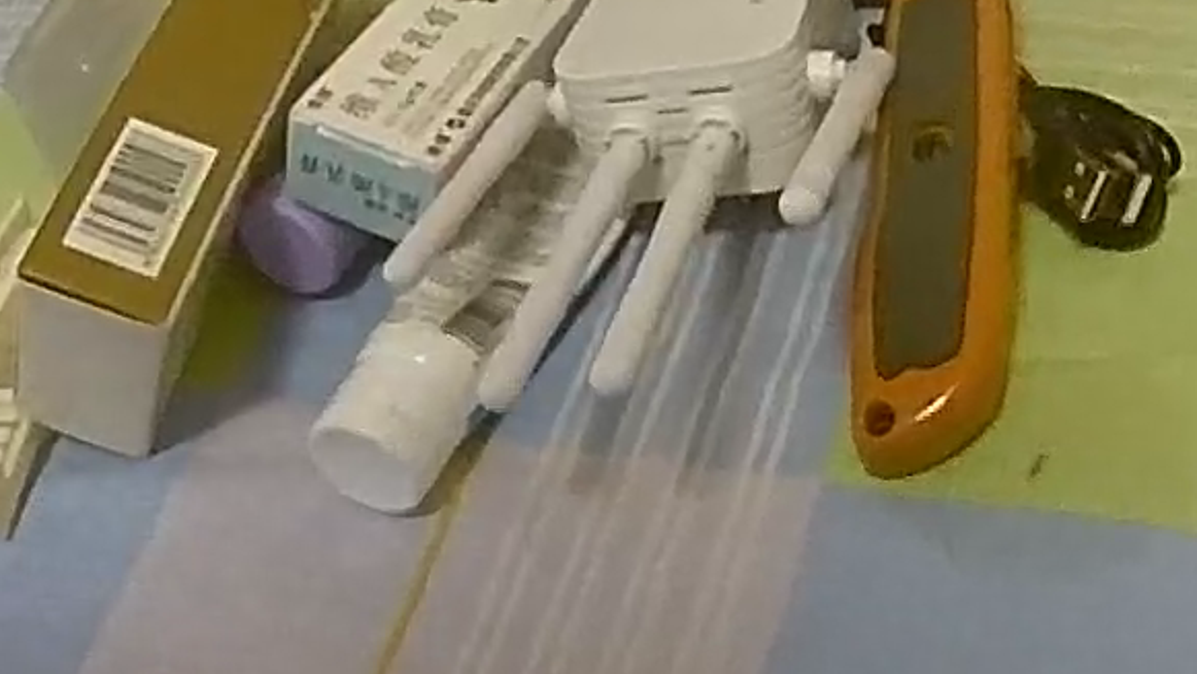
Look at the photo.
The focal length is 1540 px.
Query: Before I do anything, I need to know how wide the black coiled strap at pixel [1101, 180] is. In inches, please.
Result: 1.3 inches
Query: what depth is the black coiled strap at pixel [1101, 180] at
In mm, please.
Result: 322 millimeters
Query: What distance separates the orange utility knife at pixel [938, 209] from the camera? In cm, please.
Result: 32.0 centimeters
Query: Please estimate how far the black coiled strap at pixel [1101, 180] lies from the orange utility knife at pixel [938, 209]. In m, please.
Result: 0.037 meters
